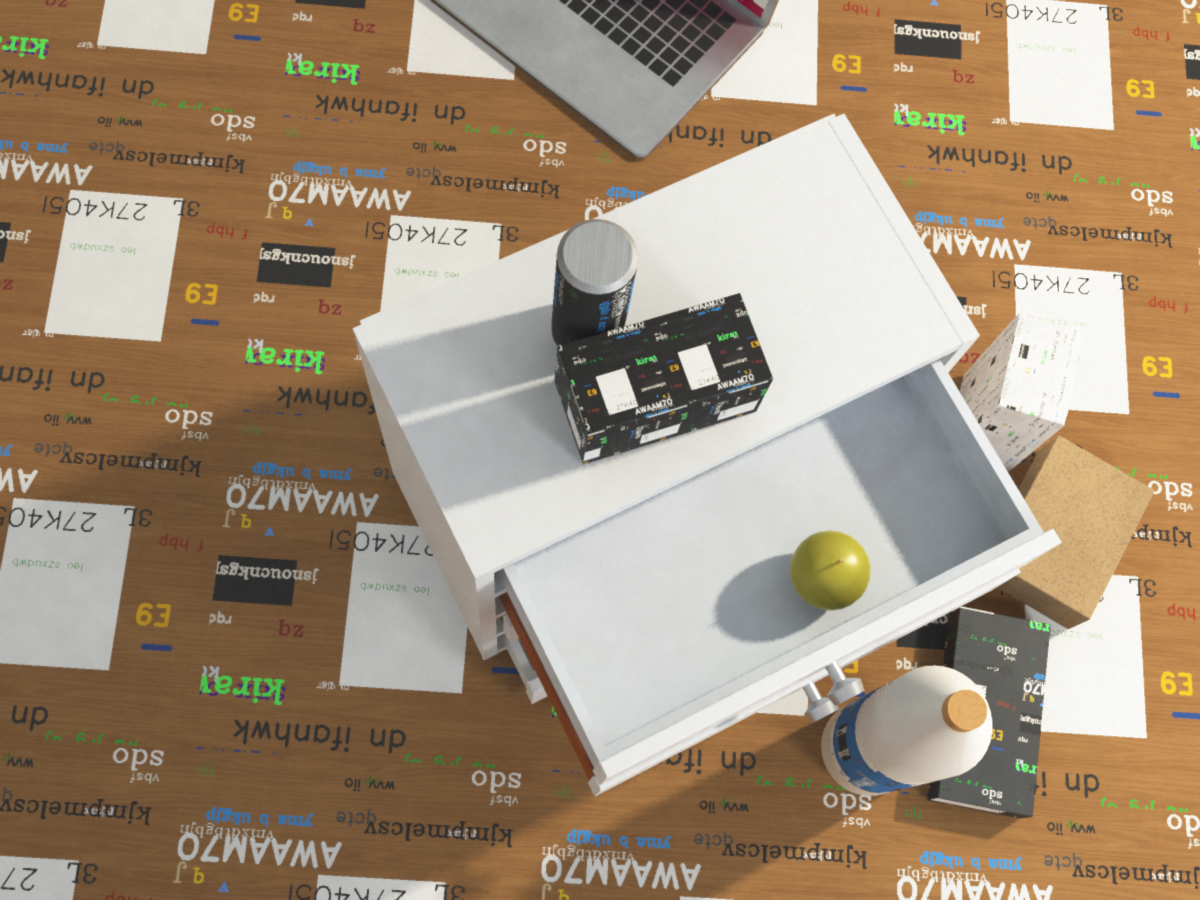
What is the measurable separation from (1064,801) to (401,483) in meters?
0.694

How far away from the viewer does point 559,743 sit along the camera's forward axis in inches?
52.78

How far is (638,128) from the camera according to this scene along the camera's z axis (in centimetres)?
152.0

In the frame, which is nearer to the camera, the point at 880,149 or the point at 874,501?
the point at 874,501

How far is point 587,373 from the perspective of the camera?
0.967 metres

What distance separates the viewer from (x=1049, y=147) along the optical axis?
1.558m

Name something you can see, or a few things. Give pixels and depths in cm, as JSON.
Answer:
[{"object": "bottle", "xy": [908, 732], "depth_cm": 110.8}, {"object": "can", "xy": [592, 280], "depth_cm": 92.0}]

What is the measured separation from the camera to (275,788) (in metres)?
1.313

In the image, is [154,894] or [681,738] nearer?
[681,738]

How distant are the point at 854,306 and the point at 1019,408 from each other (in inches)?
11.44

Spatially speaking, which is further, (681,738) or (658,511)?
(658,511)

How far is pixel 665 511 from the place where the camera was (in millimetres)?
1109

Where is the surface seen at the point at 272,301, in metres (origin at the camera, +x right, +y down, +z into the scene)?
(-0.331, -0.150, 1.451)

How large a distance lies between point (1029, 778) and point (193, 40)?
1.132m

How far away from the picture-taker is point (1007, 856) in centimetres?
133.6

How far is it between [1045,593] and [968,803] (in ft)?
0.689

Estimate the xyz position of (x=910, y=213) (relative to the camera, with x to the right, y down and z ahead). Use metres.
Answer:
(0.330, -0.251, 1.524)

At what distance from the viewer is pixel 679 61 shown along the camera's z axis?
1.546m
